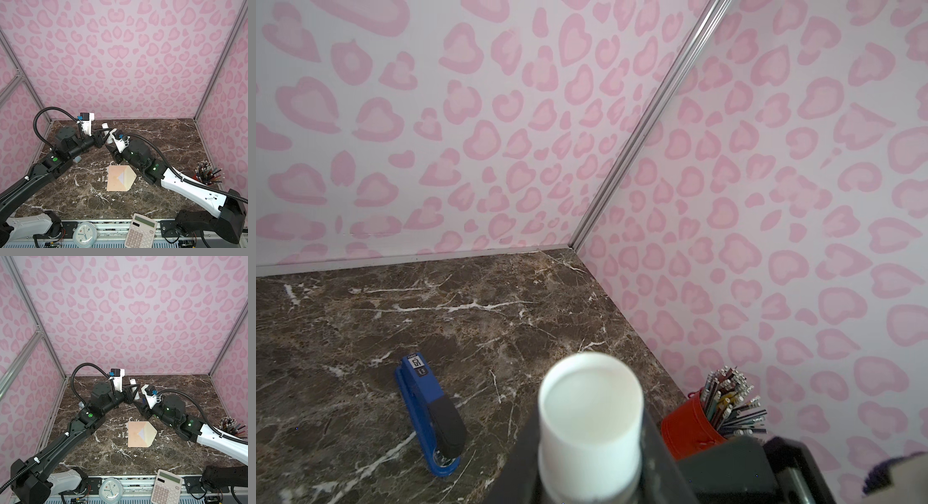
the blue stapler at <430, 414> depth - 0.345 metres.
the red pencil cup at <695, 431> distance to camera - 0.513 metres.
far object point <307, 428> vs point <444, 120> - Point <444, 120>.
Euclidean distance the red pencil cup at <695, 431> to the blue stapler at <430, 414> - 0.436 metres.
